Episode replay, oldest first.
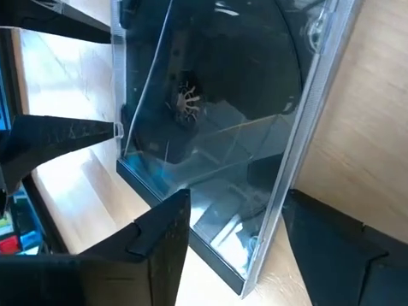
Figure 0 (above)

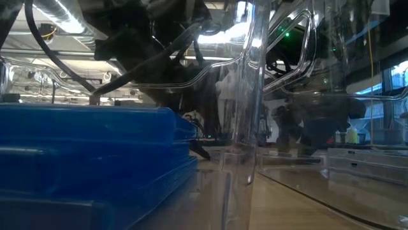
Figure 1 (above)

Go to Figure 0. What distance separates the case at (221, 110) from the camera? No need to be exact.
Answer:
0.13 m
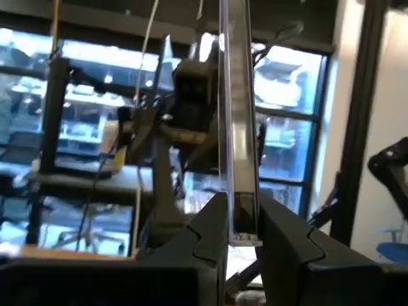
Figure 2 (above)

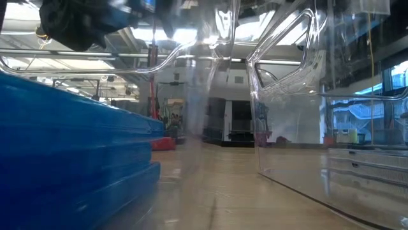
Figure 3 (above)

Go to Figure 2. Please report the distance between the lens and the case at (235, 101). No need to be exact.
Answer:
0.10 m
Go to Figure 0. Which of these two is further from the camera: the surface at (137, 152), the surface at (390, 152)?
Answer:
the surface at (137, 152)
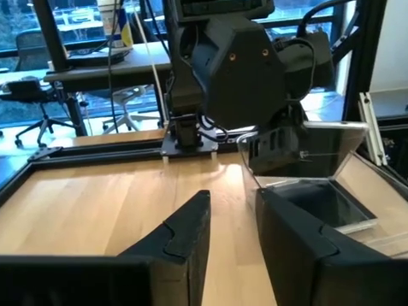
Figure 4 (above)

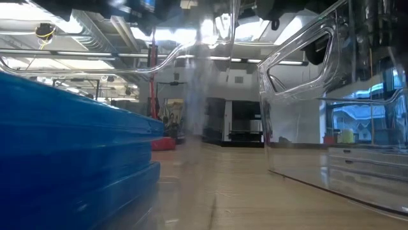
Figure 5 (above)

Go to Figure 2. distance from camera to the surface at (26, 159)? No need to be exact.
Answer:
2.89 m
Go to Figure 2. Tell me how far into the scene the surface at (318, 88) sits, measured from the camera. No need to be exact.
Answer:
3.24 m
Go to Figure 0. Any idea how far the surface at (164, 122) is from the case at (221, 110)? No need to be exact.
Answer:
0.05 m
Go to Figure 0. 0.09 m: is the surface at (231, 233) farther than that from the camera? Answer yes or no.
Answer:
yes
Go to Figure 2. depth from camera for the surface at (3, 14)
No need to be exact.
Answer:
2.98 m
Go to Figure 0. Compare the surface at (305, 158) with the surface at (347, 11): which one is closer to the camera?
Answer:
the surface at (347, 11)
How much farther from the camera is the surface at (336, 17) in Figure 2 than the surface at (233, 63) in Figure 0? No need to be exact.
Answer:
2.87 m
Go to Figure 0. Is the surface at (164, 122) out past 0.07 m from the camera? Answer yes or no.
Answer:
yes
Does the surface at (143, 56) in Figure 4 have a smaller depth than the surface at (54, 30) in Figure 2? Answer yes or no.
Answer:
yes
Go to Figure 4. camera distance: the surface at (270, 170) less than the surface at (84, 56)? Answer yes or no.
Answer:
yes
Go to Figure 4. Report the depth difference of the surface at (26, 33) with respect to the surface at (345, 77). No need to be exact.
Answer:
2.30 m
